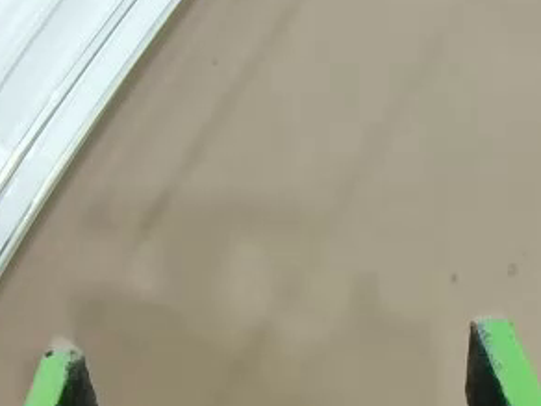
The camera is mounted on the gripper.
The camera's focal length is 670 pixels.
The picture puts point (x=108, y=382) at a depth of 10 in.
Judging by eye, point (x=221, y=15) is 10 in from the camera.
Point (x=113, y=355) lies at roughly 10 in from the camera.
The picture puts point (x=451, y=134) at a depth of 11 in.
